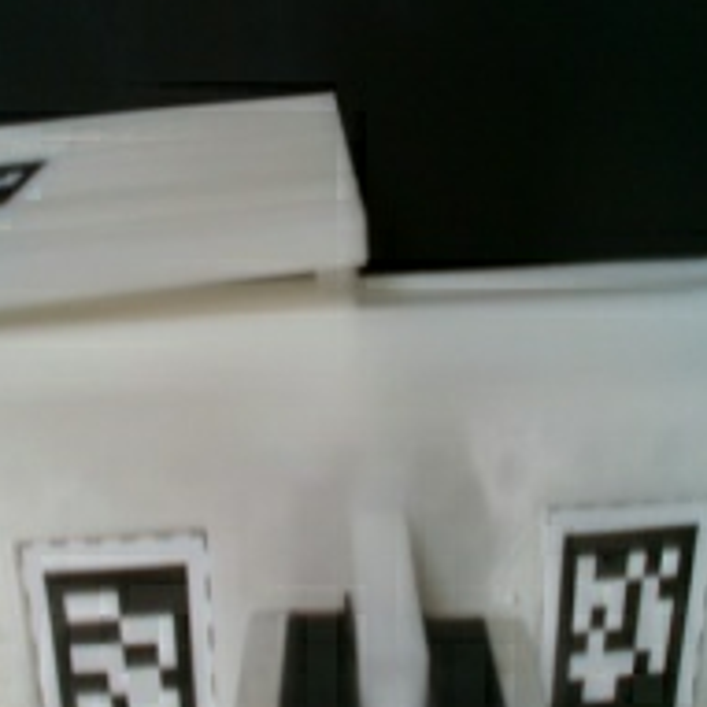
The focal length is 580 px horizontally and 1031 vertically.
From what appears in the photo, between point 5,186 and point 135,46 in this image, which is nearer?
point 5,186

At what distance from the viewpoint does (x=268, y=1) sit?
0.397 ft

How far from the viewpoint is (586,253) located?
0.454ft

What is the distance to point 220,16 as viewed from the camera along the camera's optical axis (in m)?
0.121

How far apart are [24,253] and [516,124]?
3.88 inches

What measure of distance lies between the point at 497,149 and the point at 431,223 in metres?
0.017

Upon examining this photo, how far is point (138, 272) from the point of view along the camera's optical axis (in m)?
0.077

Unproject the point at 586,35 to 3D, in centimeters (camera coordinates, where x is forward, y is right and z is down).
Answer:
(12.8, 5.1, -3.9)

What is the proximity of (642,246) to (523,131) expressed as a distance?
0.111 ft

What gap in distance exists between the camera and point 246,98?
0.124m

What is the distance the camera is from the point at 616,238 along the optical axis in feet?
0.453

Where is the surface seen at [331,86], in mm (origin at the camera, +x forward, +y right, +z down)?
(126, -5, -32)

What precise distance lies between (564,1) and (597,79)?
0.013 metres

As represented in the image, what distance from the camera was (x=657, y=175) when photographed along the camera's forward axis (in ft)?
0.445

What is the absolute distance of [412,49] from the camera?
125 mm

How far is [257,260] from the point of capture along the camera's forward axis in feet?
0.251

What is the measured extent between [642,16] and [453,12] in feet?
0.136

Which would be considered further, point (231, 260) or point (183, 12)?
point (183, 12)

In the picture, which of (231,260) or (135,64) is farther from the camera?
(135,64)

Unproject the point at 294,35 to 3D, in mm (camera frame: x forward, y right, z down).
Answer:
(123, -13, -38)
